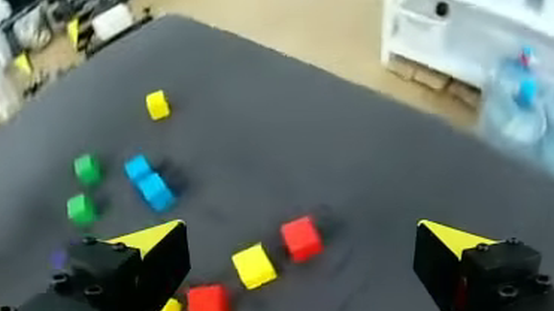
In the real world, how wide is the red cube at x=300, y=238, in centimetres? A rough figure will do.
About 3 centimetres
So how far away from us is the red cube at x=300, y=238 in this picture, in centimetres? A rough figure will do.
About 29 centimetres
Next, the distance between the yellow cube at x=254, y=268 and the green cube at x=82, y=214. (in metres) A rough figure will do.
About 0.25 metres
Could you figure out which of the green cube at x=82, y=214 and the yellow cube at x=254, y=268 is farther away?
The green cube
